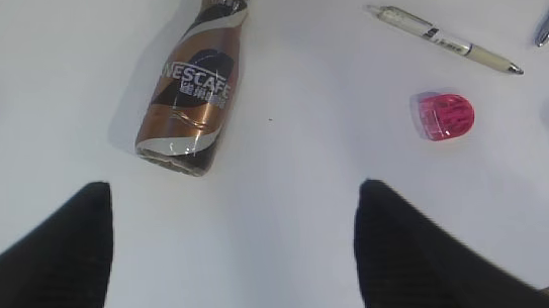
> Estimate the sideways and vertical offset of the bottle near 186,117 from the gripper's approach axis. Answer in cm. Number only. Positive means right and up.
-3.1, -7.1
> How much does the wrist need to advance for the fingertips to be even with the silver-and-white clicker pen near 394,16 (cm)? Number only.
32.8
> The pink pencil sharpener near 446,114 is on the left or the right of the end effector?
right
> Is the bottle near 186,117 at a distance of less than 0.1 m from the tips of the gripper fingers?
No.
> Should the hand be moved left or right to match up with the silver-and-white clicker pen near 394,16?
right
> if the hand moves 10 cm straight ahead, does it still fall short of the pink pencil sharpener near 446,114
Yes.
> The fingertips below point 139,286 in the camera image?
No.
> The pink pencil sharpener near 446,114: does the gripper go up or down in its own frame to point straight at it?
down
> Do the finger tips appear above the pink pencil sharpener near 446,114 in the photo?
No.
